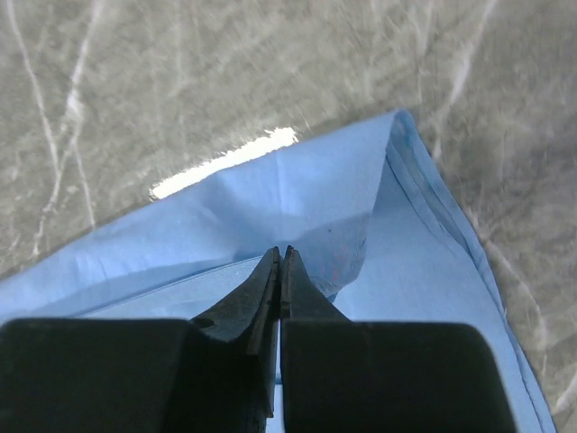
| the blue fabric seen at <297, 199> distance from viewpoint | 7.7 inches |
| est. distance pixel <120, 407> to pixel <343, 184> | 6.5 inches |
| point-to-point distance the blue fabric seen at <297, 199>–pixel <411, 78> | 3.2 inches |
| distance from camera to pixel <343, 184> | 7.3 inches |
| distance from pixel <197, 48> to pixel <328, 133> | 3.4 inches |
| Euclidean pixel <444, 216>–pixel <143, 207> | 7.0 inches |
